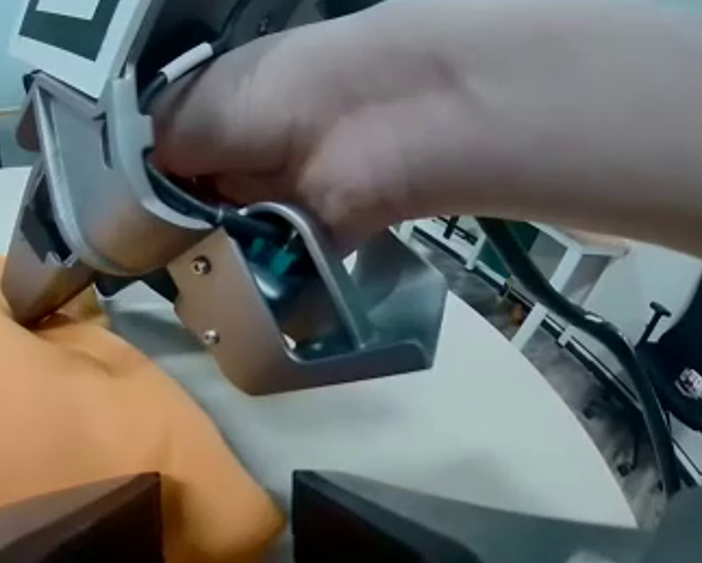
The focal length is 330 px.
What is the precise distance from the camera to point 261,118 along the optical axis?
0.09 metres

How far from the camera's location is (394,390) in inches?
7.60

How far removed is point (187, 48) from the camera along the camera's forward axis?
3.30 inches

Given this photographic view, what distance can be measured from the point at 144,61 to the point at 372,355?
0.11 m

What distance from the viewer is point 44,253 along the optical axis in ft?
0.29

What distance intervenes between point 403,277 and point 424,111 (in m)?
0.06

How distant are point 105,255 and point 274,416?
0.11 meters

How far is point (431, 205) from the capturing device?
0.10 m

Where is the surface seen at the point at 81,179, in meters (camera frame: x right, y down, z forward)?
(-0.075, -0.033, 0.073)

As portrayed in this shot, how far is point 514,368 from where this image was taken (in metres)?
0.26

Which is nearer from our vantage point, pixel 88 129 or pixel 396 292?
pixel 88 129

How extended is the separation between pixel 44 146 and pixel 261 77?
0.07 meters

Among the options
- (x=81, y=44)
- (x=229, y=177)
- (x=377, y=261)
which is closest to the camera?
(x=81, y=44)

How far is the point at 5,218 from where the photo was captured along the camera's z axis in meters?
0.21

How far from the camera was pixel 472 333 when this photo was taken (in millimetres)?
282

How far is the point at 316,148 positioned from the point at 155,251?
0.191 ft

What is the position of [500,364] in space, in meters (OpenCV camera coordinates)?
(0.117, 0.060, 0.258)

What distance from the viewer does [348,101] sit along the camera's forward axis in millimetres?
93

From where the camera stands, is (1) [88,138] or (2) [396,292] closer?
(1) [88,138]

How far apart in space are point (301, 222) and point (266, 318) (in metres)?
0.03

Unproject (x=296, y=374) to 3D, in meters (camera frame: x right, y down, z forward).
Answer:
(-0.016, 0.030, 0.103)

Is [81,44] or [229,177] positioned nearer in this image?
[81,44]

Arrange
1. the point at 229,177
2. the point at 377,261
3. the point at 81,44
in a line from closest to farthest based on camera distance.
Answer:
the point at 81,44 < the point at 229,177 < the point at 377,261
